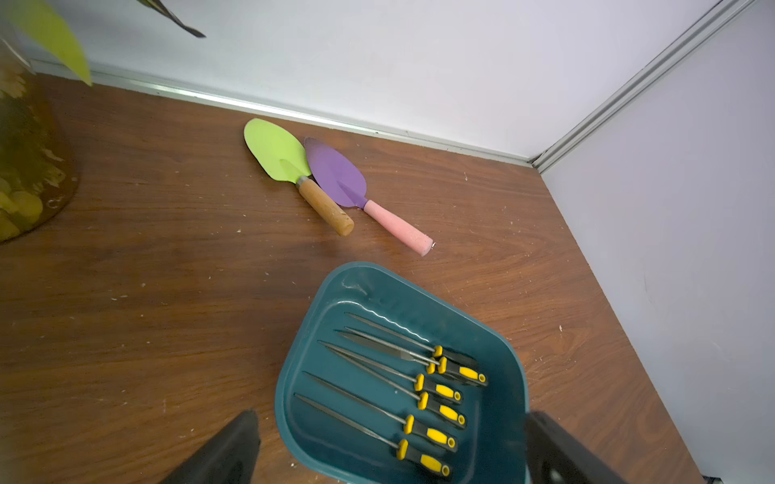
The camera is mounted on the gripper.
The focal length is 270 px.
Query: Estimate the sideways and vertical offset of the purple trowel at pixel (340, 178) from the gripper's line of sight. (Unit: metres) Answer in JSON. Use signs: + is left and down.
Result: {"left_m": 0.065, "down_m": -0.015}
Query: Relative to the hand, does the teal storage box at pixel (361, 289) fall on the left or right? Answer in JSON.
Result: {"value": "left"}
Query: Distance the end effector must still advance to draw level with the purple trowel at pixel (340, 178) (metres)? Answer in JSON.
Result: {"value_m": 0.322}
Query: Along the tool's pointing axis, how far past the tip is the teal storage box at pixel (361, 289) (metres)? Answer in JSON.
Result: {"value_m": 0.189}
